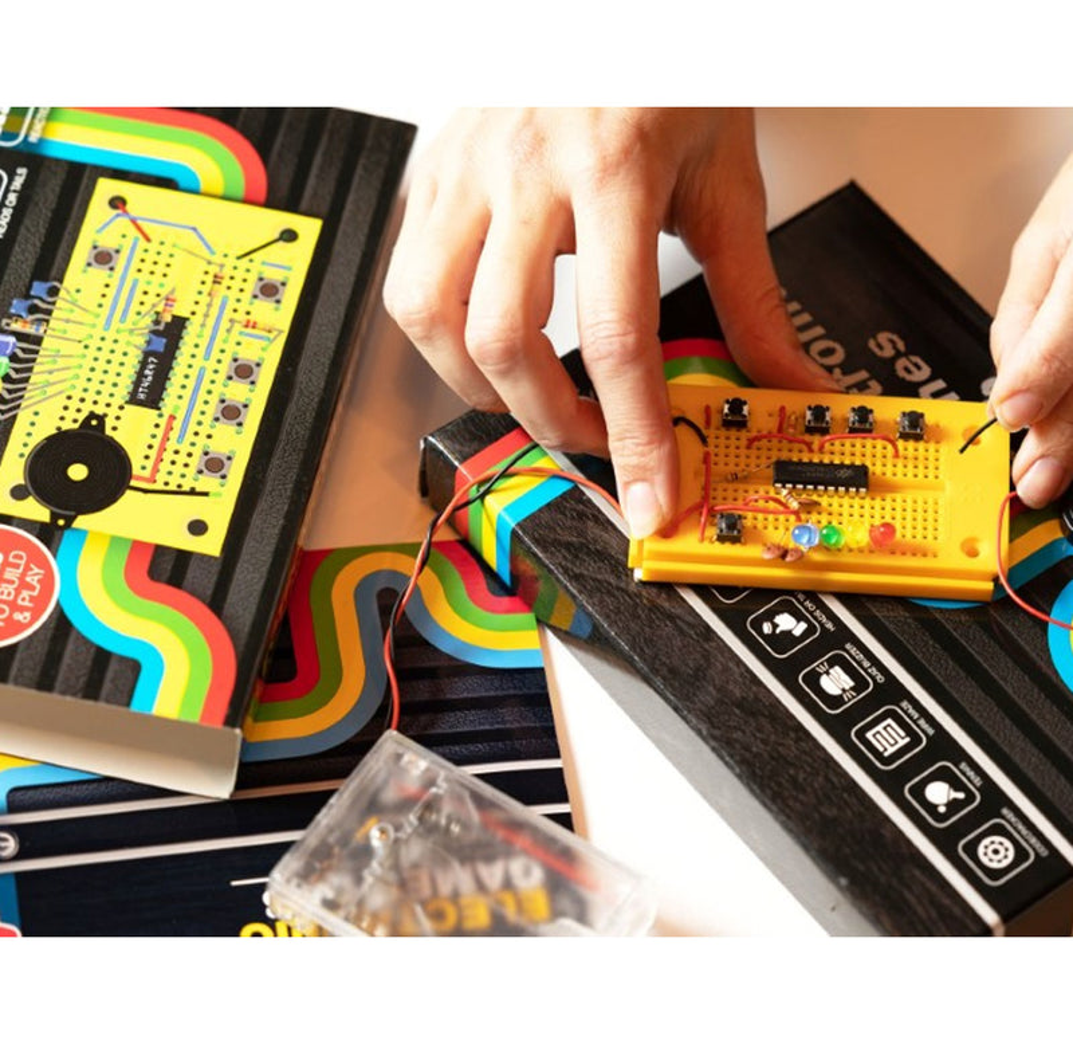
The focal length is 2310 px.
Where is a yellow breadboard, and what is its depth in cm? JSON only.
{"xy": [830, 494], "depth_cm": 52.9}
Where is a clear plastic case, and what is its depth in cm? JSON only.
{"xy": [445, 860], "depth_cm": 50.3}
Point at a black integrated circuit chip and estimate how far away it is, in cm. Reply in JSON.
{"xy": [820, 477], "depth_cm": 52.7}
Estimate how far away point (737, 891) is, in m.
0.516
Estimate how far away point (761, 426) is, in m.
0.536
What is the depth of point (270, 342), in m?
0.555
